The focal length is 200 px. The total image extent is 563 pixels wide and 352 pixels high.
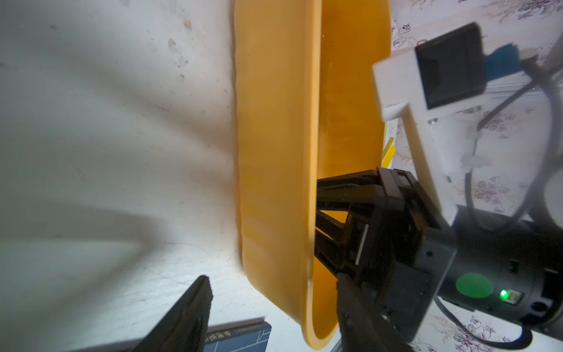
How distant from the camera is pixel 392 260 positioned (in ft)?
0.336

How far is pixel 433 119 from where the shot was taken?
0.316 feet

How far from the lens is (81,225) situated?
0.078 metres

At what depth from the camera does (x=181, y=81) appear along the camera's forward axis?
103 millimetres

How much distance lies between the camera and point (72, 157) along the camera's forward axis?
7.4 cm

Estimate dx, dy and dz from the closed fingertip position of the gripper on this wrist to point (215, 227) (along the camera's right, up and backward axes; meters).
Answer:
(-0.042, 0.017, -0.035)

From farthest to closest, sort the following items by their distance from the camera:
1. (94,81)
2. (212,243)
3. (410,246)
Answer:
1. (212,243)
2. (410,246)
3. (94,81)

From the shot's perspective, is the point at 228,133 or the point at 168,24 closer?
the point at 168,24

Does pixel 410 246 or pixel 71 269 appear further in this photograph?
pixel 410 246

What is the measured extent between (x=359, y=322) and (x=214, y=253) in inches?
3.73

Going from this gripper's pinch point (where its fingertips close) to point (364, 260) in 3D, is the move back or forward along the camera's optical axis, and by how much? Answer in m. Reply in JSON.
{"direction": "forward", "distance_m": 0.022}

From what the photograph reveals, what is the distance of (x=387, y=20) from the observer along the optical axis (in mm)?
184

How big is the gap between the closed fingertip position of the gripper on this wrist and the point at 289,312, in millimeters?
34

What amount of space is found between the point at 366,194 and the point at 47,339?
0.528 feet

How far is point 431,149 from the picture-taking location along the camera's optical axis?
0.101 meters

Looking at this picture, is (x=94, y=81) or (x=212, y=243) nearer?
(x=94, y=81)

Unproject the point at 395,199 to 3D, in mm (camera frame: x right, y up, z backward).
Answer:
(69, -15, -117)

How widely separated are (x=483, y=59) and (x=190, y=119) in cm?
13.9

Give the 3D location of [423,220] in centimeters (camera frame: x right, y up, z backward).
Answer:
(7.7, -2.3, -10.5)

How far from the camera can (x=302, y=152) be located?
9.4 centimetres

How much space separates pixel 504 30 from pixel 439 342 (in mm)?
901

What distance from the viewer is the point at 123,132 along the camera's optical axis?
0.086 meters

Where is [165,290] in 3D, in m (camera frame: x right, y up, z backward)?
(-0.062, -0.060, -0.109)

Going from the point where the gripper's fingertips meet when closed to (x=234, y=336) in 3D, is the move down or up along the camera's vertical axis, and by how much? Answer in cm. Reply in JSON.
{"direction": "down", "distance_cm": 6.2}

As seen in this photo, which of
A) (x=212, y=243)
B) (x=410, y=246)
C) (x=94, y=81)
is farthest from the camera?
(x=212, y=243)

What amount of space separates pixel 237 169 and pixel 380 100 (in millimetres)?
96

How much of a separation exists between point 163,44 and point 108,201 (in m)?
0.072
